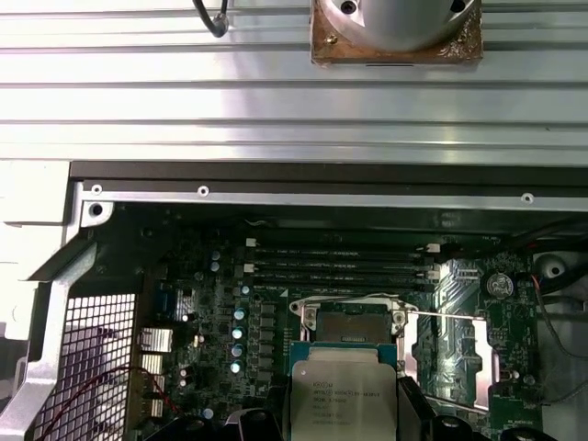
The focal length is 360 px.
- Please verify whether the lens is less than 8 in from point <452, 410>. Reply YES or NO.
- NO
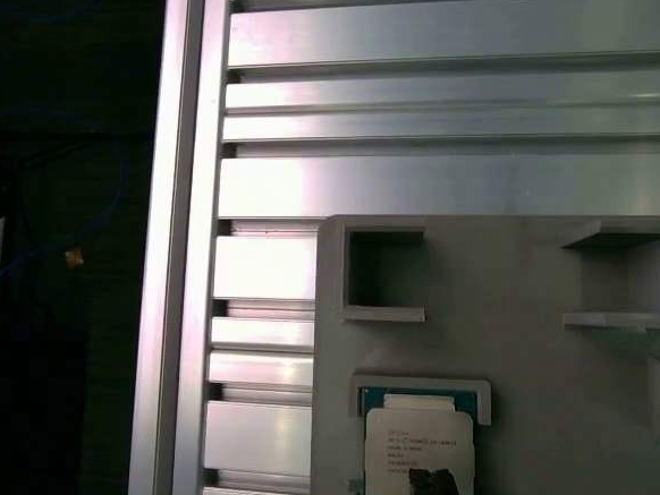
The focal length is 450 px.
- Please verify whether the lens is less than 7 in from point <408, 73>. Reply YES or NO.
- NO
